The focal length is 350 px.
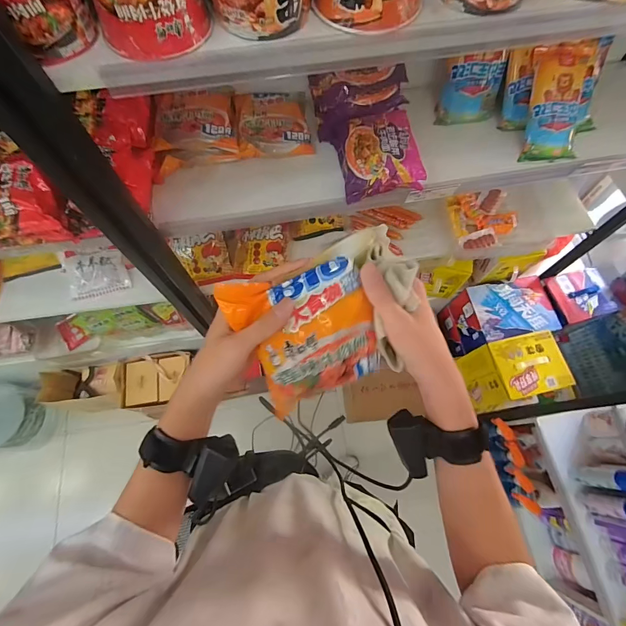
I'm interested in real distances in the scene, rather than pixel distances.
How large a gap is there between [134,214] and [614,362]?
5.701ft

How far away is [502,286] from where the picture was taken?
1.24m

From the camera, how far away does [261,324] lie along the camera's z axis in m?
0.33

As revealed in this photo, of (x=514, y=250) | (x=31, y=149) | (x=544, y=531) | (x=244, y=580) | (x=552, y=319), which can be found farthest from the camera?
(x=544, y=531)

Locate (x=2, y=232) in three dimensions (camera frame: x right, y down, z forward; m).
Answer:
(-0.534, -0.140, 0.604)

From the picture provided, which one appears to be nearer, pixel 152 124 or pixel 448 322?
pixel 152 124

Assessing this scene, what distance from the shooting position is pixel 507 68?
0.70m

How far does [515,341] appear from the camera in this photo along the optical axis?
1.07 meters

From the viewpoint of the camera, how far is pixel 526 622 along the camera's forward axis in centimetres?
30.2

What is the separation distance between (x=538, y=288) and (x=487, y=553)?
1144 millimetres

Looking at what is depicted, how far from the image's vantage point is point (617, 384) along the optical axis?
1.42 meters

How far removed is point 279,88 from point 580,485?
135.1 centimetres

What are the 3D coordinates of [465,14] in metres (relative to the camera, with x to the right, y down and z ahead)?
(0.199, -0.391, 0.449)

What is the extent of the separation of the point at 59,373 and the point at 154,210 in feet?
3.22

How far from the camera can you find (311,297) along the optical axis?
0.34 meters

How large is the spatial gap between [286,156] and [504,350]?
2.754ft

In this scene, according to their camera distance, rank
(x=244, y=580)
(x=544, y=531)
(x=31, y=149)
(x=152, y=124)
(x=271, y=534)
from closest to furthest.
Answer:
(x=244, y=580)
(x=271, y=534)
(x=31, y=149)
(x=152, y=124)
(x=544, y=531)

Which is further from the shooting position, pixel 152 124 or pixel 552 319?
pixel 552 319

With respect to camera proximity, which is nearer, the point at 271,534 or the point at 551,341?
the point at 271,534

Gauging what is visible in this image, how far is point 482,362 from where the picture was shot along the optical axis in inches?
44.71

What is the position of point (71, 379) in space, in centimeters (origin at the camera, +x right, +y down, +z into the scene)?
(-91.5, 25.0, 134.6)

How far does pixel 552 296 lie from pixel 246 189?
1088 millimetres

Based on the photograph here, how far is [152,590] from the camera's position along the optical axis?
1.059 feet
